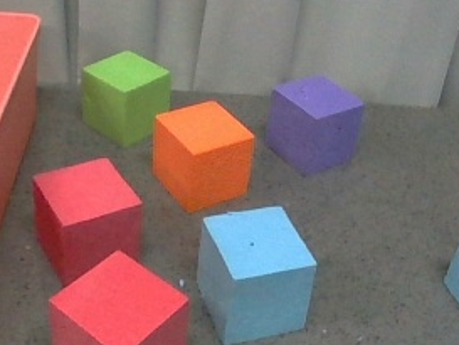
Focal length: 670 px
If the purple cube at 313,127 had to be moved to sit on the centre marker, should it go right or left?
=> left
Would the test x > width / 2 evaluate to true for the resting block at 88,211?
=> no
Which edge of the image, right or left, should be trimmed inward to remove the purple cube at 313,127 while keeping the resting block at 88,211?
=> right
